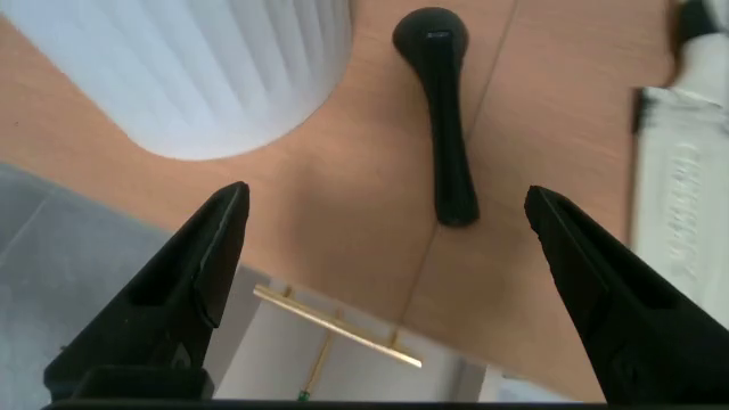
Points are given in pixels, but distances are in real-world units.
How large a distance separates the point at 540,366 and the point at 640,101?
16.5 centimetres

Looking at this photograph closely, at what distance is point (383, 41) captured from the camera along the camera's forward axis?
0.249m

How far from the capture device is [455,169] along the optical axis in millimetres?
205

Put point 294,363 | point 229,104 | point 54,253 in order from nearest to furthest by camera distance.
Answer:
point 229,104 → point 294,363 → point 54,253

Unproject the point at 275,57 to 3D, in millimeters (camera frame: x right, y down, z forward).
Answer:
(-43, -70, 178)

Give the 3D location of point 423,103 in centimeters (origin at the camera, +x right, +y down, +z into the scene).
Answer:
(3.7, -6.3, 23.2)

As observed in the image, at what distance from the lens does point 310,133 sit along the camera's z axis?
22.6 cm

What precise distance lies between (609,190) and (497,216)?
0.065 metres

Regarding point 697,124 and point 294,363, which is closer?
point 697,124

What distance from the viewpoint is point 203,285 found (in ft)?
0.297

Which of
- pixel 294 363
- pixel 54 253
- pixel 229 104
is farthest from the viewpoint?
pixel 54 253

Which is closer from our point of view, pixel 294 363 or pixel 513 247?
pixel 513 247

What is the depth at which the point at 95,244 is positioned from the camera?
1.010 m

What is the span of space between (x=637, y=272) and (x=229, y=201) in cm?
11.1

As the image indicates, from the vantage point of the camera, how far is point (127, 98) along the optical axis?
16.7cm

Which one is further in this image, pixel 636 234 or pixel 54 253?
pixel 54 253

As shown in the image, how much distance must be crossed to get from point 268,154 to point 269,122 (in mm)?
21

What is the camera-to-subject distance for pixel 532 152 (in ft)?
0.730

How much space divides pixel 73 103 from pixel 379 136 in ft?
0.666

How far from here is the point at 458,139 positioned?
211mm

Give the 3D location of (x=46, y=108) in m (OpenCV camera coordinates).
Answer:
(-0.208, -0.062, 0.242)

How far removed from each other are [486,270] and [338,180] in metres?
0.095

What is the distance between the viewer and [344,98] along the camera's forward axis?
0.235m
